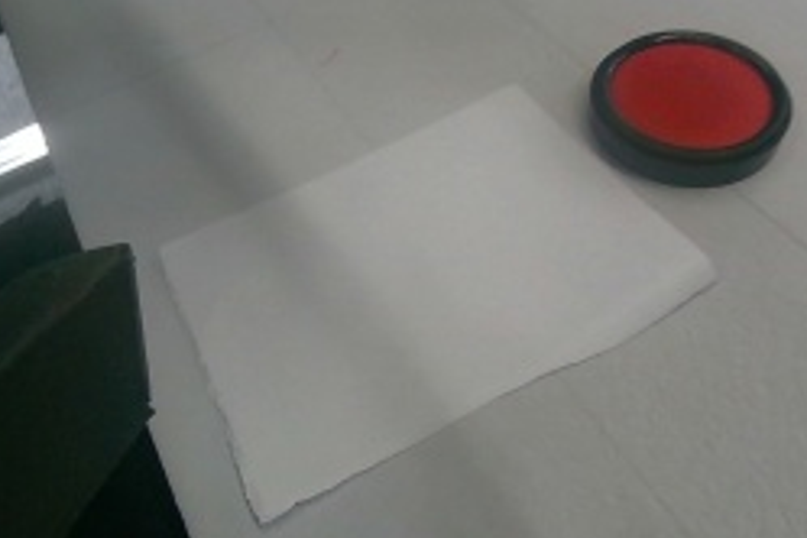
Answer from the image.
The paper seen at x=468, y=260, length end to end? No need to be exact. 6 in
